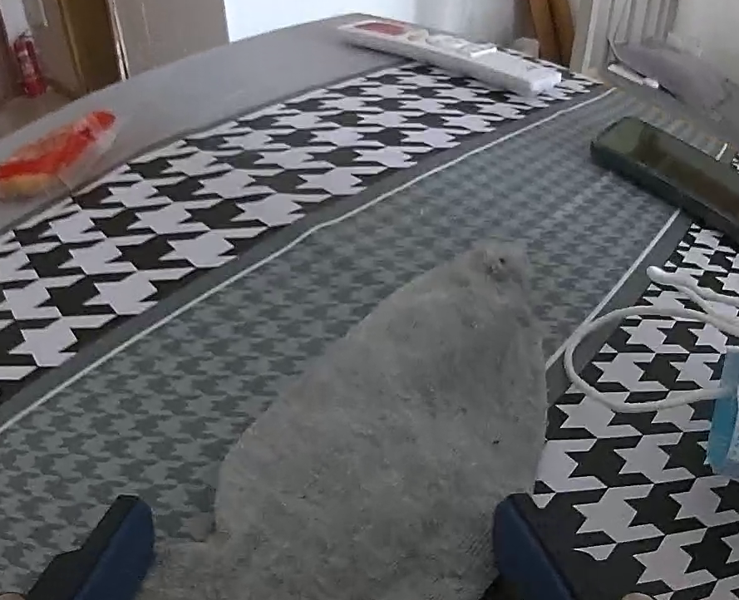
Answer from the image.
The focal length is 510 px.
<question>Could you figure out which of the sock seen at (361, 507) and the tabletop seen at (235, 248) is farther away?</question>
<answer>tabletop</answer>
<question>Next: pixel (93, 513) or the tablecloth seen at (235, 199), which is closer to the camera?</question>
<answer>pixel (93, 513)</answer>
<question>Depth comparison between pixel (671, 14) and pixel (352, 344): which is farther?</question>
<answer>pixel (671, 14)</answer>
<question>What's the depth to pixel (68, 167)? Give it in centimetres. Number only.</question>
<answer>22.5</answer>
